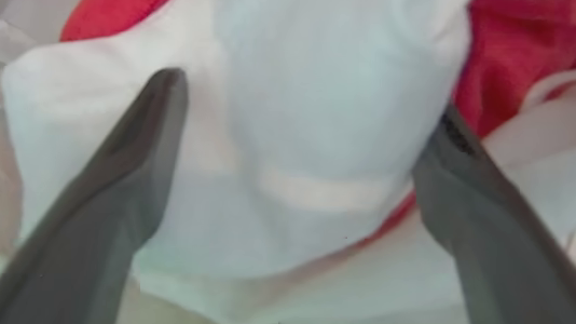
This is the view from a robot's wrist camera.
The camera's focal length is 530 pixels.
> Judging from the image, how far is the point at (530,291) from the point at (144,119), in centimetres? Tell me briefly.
About 6.2cm apart.
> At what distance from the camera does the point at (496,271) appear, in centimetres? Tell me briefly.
7.4cm from the camera.
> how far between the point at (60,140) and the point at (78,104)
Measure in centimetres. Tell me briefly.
Straight line: 0.8cm.
